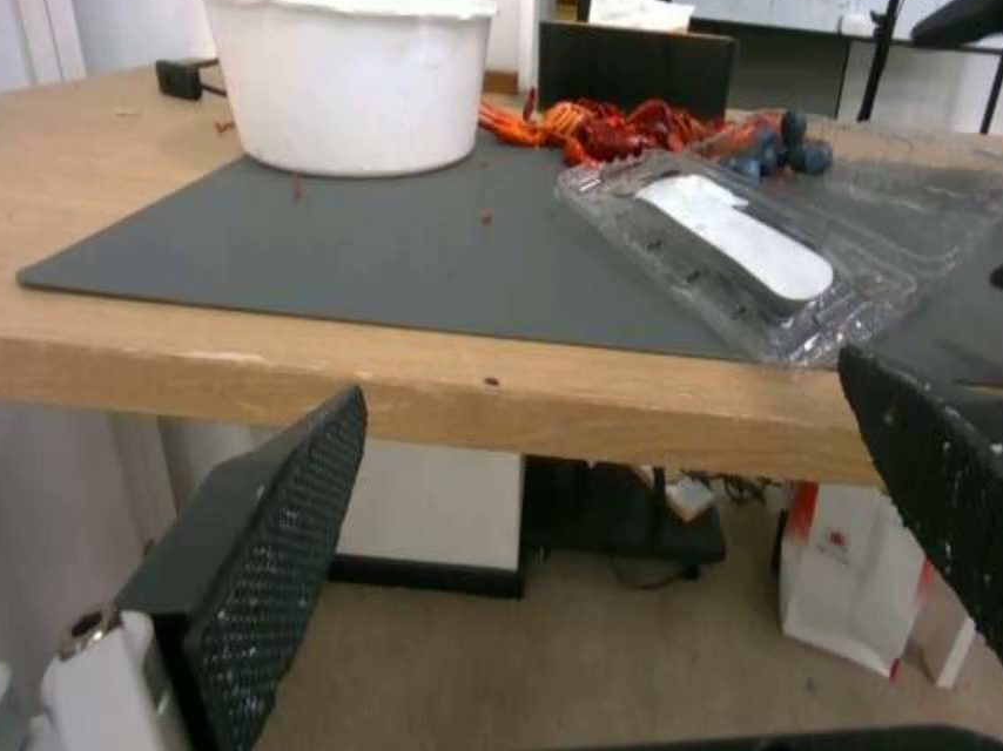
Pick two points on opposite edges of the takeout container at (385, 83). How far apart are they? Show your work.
Actual span ~ 18.4 cm
Edge pixels: (223, 70), (481, 92)
Span in pixels = sqrt((481 - 223)**2 + (92 - 70)**2) = 259 px
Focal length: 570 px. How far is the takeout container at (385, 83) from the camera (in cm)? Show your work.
Distance from the camera = focal length * actual span / span in pixels = 570 * 18.4 / 259 = 40.5 cm
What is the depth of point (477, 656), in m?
1.052
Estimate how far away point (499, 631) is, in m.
1.093
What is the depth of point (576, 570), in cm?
121.6
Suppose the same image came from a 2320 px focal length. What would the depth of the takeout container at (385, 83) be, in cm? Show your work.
Distance from the camera = focal length * actual span / span in pixels = 2320 * 18.4 / 259 = 164.8 cm
